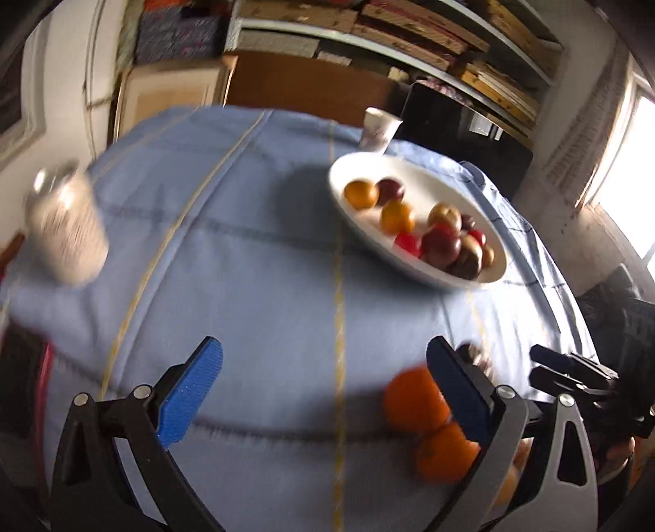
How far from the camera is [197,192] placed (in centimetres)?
24.7

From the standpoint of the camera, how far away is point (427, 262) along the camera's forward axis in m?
0.23

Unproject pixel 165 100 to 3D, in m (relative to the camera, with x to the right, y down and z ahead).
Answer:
(-0.785, -0.835, 0.846)

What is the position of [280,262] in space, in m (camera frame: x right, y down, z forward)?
(-0.037, -0.006, 0.213)

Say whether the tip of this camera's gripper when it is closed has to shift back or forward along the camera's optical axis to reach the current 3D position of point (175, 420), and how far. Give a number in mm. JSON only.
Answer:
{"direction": "back", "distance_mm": 68}

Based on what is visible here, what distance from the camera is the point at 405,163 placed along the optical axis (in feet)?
1.21

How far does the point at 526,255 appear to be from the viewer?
1.236ft

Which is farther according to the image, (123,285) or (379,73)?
(379,73)

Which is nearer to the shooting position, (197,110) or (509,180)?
(197,110)

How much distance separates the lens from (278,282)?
0.20 m

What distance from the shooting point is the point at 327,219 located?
269mm

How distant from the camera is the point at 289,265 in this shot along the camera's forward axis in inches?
8.42

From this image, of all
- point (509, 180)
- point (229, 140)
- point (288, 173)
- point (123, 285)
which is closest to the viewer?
point (123, 285)

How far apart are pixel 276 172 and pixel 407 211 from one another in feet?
0.58

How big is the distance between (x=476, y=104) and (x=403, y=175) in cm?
138.2

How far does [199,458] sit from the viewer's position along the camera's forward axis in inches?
3.99

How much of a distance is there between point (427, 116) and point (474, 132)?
1.021ft

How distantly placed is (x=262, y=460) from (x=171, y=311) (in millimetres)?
118

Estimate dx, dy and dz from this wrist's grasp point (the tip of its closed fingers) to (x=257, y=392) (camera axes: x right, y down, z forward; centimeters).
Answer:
(-4.1, 4.1, 0.9)

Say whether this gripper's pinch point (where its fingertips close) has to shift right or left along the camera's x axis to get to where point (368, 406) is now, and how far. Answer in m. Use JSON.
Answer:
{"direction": "right", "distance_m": 0.030}

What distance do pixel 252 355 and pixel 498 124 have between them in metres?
1.69

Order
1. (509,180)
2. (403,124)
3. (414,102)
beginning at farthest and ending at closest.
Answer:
(509,180)
(403,124)
(414,102)

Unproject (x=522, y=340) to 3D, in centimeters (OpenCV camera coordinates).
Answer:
(24.5, 8.7, 23.0)

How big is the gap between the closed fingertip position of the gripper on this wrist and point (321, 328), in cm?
5.2

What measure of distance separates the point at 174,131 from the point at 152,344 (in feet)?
1.27

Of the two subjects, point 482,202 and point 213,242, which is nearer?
point 213,242

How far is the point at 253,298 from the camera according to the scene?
0.18 meters
